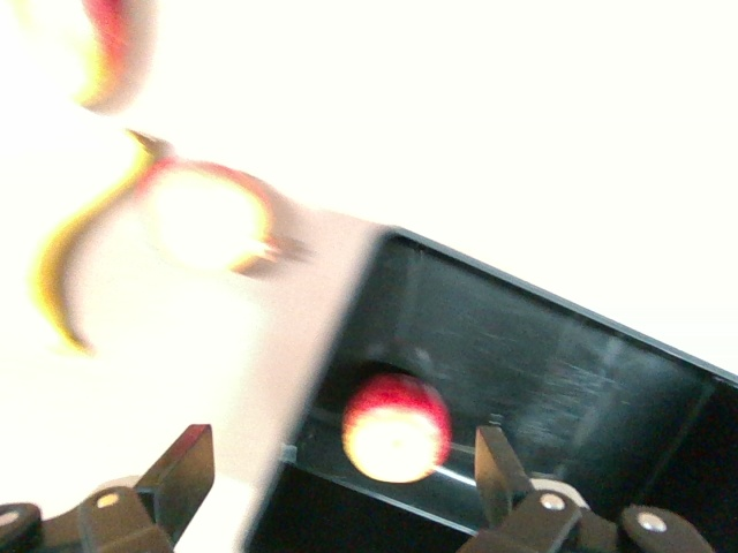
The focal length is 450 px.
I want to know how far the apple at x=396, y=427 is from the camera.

I'd say 30.6 cm.

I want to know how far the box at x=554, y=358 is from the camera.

I'd say 35.9 cm.

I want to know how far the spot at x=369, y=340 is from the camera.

I'd say 35.9 cm.

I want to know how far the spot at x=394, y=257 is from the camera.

I'd say 34.4 cm.

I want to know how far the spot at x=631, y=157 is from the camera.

I'd say 32.5 cm.

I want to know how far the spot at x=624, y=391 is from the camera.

I'd say 36.5 cm.

